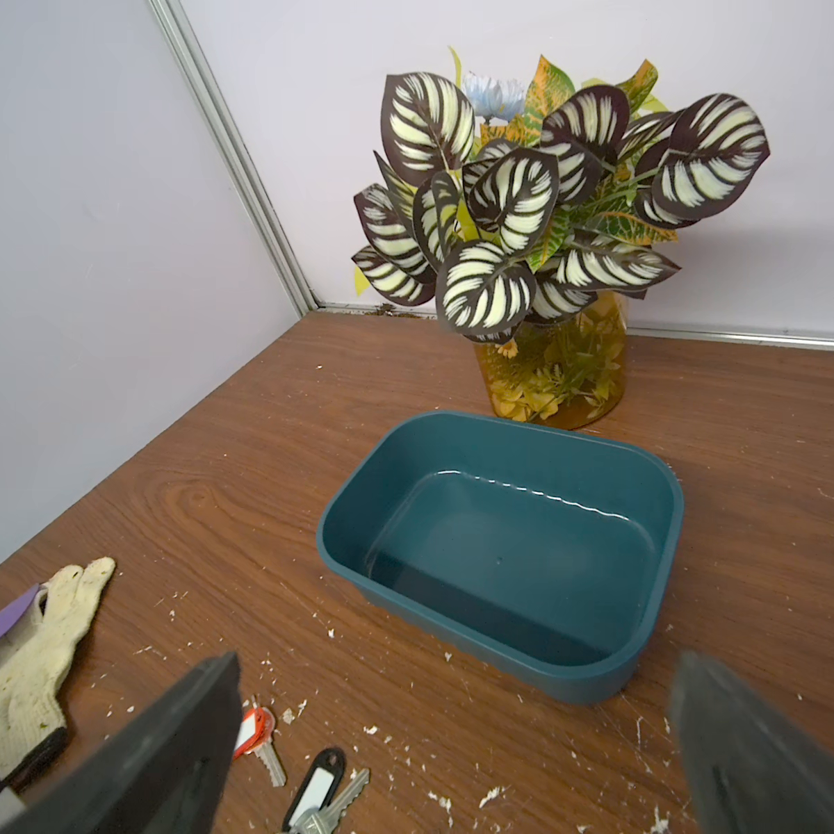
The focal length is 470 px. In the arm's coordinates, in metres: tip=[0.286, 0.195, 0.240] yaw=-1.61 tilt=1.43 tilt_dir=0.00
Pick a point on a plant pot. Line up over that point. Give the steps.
Plant pot: pixel (552, 377)
Where the gripper would land: below the image
Error right in the image ≈ 0.068 m
Error up in the image ≈ 0.323 m
Image right, in the arm's axes = (cos(yaw), sin(yaw)) = (cos(-1.61), sin(-1.61)) = (-0.039, -0.999)
Image up, in the arm's axes = (-sin(yaw), cos(yaw)) = (0.999, -0.039)
Move = error right × image right + error up × image up = 0.068 × (-0.039, -0.999) + 0.323 × (0.999, -0.039) = (0.320, -0.081) m
Goal = tip + move = (0.286, 0.195) + (0.320, -0.081) = (0.606, 0.114) m
Length of the move = √(0.320² + (-0.081)²) = 0.330 m
Lined up to begin with (within 0.02 m)? 0.330 ≥ 0.02, so no
